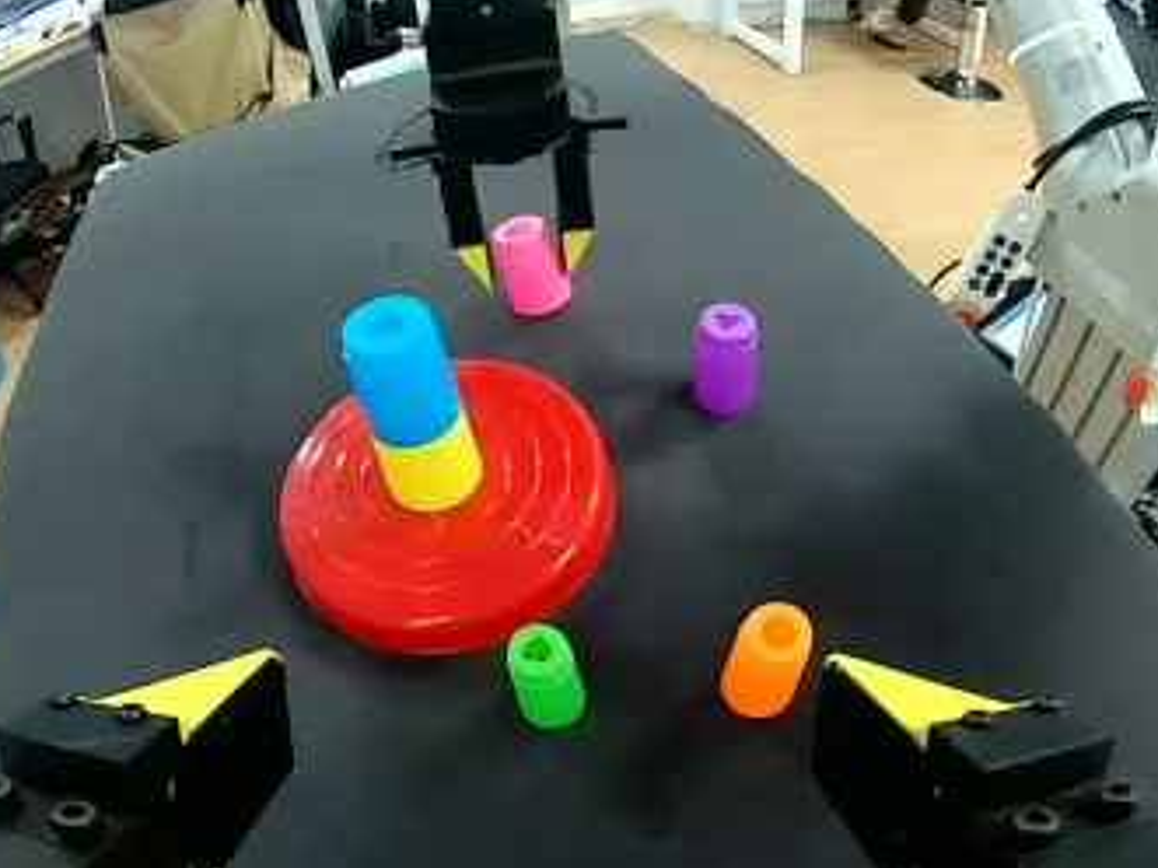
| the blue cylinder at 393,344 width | 4.1 centimetres |
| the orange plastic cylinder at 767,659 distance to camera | 25.1 centimetres |
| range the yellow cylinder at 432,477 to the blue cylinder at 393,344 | 7.6 centimetres |
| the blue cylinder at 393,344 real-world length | 6.6 centimetres |
